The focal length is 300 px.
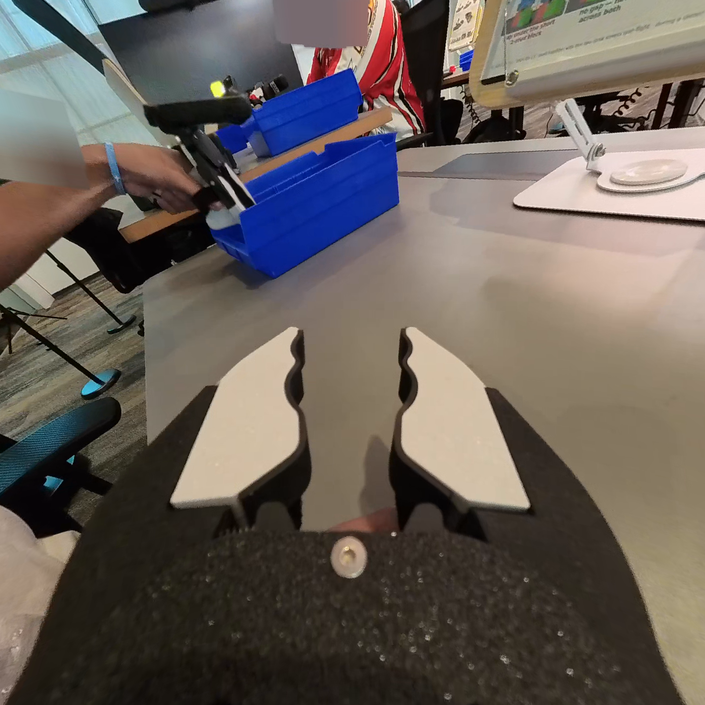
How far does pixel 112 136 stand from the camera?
145.20 inches

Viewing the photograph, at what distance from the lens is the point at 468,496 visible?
0.06 metres

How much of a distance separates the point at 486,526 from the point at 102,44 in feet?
17.82

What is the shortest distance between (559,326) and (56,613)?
278 mm

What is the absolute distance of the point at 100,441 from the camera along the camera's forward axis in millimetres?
1494

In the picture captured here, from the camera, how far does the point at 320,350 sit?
0.29 meters

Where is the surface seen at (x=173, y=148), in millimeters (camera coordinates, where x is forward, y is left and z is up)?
(420, 254, 289)

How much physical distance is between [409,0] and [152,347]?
642.0 centimetres

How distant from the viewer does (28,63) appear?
3.15 m

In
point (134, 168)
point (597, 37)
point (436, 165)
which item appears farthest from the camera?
point (436, 165)

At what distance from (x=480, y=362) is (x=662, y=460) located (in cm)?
10.5

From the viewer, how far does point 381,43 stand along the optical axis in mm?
1010

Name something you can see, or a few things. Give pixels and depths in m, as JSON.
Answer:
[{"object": "bare grey tabletop", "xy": [496, 305], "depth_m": 0.263}]

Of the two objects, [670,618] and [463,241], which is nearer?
[670,618]

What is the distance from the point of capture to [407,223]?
45.2 cm

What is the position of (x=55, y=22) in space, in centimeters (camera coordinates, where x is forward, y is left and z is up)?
(78.9, 79.1, 88.1)

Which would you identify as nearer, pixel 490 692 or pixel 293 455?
pixel 490 692

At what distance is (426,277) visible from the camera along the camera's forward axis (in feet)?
1.08
